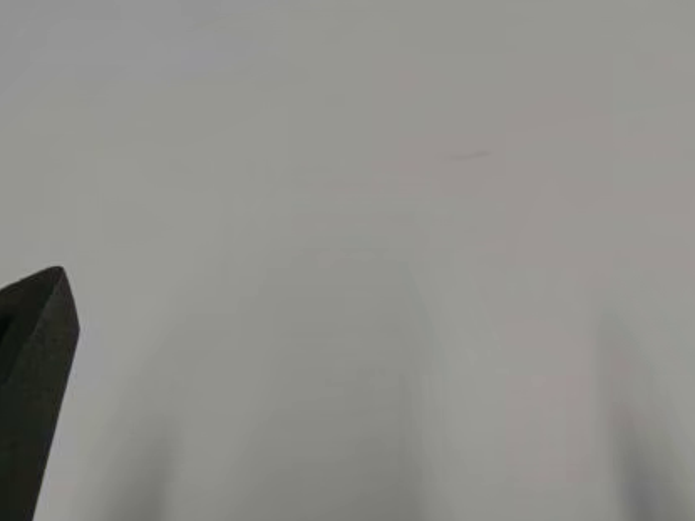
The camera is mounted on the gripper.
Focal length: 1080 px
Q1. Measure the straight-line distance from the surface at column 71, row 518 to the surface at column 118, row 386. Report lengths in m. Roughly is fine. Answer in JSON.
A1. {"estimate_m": 0.04}

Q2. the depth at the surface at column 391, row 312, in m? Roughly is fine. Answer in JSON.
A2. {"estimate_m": 0.27}

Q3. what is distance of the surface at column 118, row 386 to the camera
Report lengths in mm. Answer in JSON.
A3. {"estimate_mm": 261}

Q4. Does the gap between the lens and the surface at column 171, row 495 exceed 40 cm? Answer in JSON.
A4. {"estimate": false}

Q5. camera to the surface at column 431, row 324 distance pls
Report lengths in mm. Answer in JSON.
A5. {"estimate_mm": 266}

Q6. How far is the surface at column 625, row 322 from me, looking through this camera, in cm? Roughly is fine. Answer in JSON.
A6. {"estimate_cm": 26}

